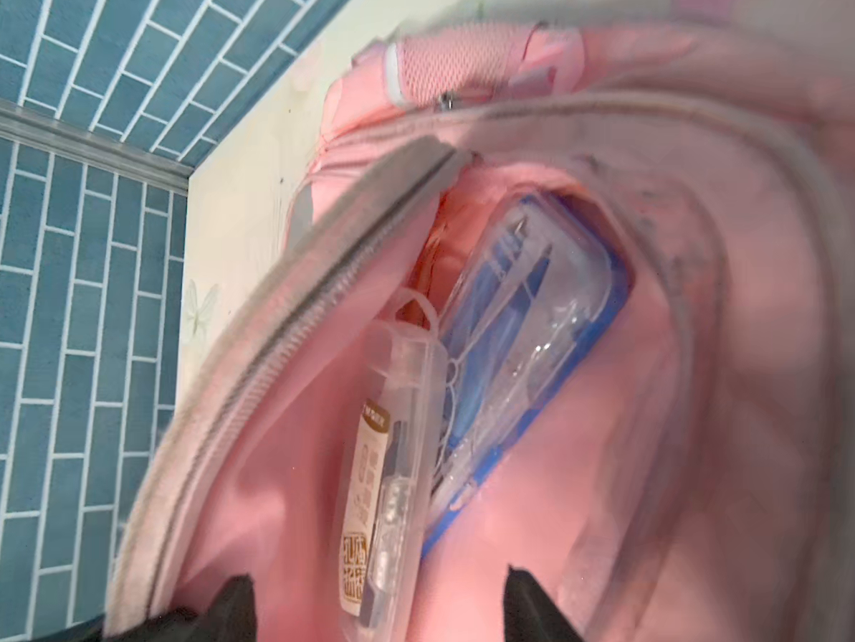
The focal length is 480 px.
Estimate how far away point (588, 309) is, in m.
0.15
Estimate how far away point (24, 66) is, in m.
0.57
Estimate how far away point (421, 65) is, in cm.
25.9
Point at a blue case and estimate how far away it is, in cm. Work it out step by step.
Location: (552, 348)
Edge pixels: (440, 334), (540, 412)
Span in pixels = sqrt((540 - 440)^2 + (412 - 334)^2) = 127 px
Real span ≈ 4.4 cm
Distance = focal length * real span / span in pixels = 480 * 4.4 / 127 = 16.6 cm
